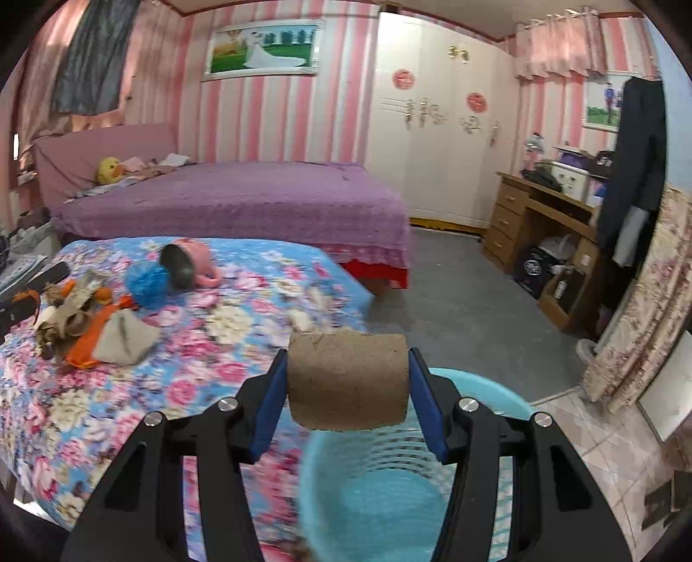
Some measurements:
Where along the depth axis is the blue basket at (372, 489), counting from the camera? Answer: 0.327 m.
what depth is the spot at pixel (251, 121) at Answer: 2.417 m.
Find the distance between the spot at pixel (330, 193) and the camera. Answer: 1.091 m.
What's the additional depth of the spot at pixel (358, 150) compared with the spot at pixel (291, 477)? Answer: 2.529 m.
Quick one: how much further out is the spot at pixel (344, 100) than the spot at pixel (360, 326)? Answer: 1.933 m.
